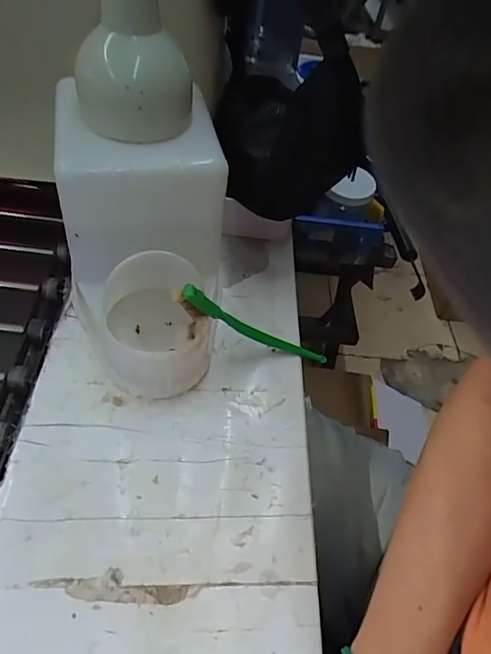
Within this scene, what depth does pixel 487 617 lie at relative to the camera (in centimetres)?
27.3

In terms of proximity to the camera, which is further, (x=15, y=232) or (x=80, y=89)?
(x=15, y=232)

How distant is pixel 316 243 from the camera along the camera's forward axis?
0.857m

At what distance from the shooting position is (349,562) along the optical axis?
1.431 ft

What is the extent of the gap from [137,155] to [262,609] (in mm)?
334

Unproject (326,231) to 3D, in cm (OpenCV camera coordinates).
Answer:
(14.1, -16.7, 82.6)

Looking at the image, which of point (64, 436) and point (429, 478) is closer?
point (429, 478)

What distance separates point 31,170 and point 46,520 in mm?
357

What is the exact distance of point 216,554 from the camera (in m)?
0.335

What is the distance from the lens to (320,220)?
801mm

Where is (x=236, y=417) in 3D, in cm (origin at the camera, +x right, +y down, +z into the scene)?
(-0.7, 7.7, 40.4)

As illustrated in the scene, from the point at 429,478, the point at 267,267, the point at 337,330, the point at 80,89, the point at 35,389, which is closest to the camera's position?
the point at 429,478

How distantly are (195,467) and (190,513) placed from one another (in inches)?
1.39

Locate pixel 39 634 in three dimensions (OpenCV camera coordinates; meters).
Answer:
(-0.127, 0.190, 0.292)

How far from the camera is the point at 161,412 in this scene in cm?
39.8

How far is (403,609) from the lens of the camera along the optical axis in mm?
282

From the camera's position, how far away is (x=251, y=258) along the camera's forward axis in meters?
0.532

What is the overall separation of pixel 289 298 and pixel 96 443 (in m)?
0.240

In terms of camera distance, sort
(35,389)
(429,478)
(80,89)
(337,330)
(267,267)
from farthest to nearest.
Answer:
(337,330), (267,267), (35,389), (80,89), (429,478)

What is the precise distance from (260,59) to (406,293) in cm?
119.8

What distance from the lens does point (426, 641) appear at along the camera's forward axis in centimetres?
26.9

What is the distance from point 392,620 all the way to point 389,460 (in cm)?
23.6
